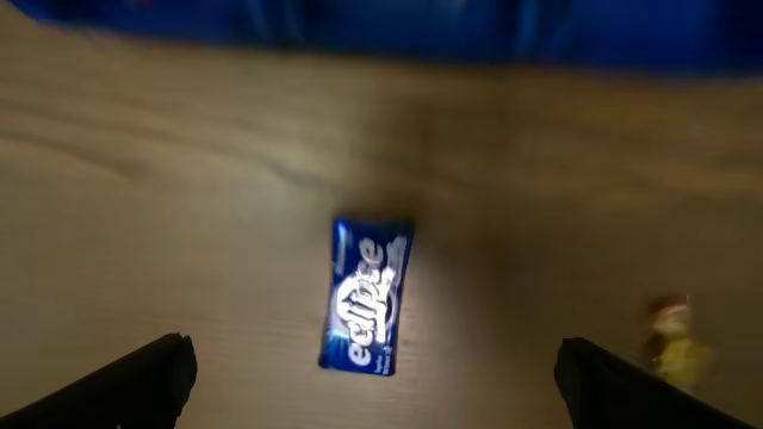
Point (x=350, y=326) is 2.5 cm above the table.
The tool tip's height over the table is 11.0 cm.
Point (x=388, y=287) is 2.5 cm above the table.
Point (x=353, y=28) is 2.1 cm above the table.
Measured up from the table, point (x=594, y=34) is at 2.0 cm.
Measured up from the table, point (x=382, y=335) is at 2.5 cm.
